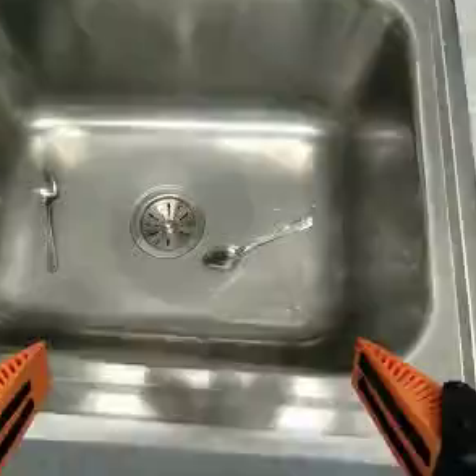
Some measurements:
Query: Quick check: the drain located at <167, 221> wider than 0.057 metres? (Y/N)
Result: Y
